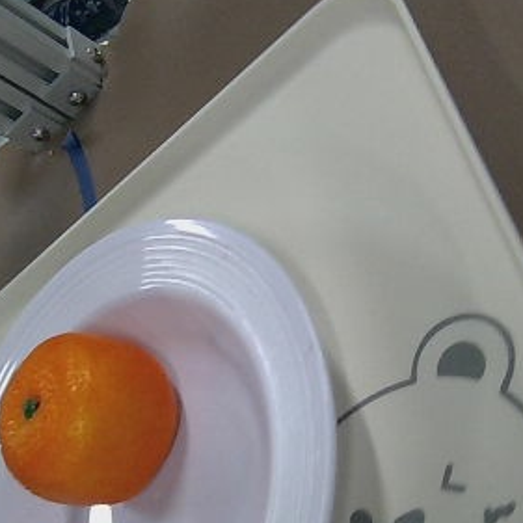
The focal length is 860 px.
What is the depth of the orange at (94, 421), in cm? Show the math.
Actual span ≈ 6.7 cm
Endpoints: (0, 403), (173, 437)
Span in the image = √((173 - 0)² + (437 - 403)²) = 176 px
Distance from the camera = focal length × actual span / span in the image = 860 × 6.7 / 176 = 32.7 cm
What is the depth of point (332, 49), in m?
0.335
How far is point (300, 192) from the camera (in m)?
0.328
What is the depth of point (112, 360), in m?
0.315
